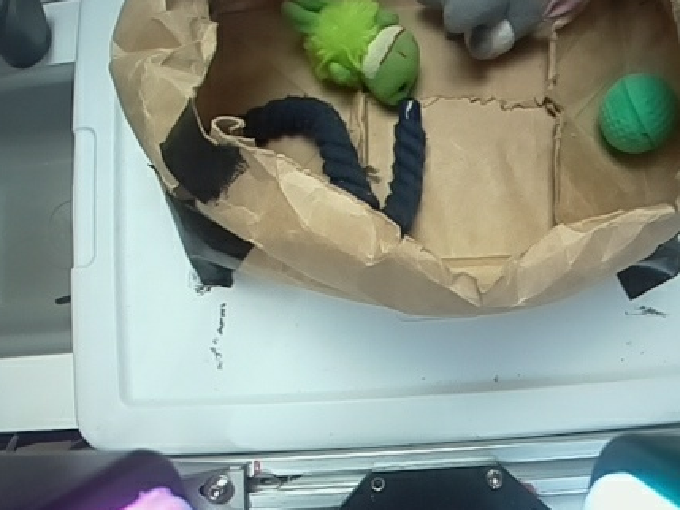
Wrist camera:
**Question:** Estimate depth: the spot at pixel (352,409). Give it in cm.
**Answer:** 28 cm

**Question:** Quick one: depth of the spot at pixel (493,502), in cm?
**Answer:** 25 cm

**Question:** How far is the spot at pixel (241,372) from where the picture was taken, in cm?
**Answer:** 29 cm

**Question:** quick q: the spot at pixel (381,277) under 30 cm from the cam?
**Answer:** Yes

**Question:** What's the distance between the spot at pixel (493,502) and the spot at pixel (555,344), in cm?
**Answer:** 9 cm

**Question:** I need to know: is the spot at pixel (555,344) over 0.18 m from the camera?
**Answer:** Yes

